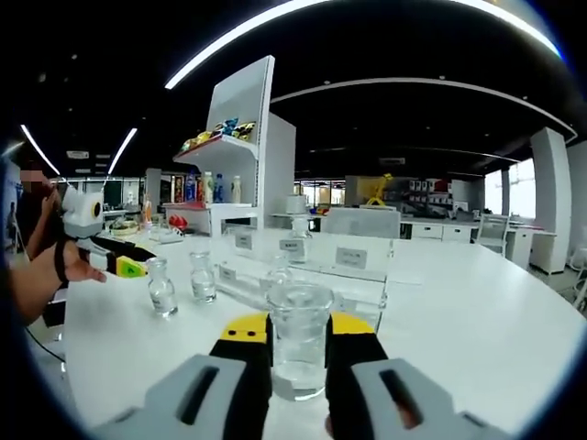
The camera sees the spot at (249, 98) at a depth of 1172 mm.
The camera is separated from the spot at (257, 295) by 319 mm.
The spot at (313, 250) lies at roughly 326 mm from the camera.
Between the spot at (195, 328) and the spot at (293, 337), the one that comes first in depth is the spot at (293, 337).
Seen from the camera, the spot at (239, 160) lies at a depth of 1185 mm.
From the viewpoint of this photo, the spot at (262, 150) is 1180 mm away.
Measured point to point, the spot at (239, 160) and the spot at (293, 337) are 1251 mm apart.
